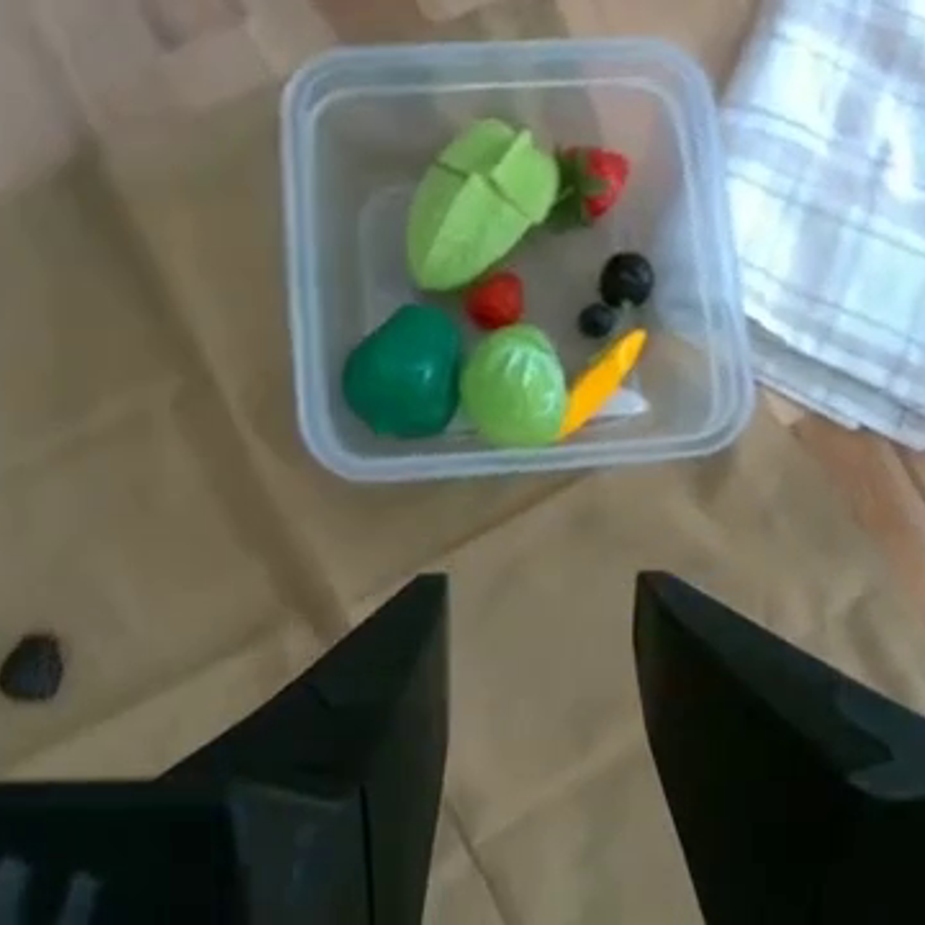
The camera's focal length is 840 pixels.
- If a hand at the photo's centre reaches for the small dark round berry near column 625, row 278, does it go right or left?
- right
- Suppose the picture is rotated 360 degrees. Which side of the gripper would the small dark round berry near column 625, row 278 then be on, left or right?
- right
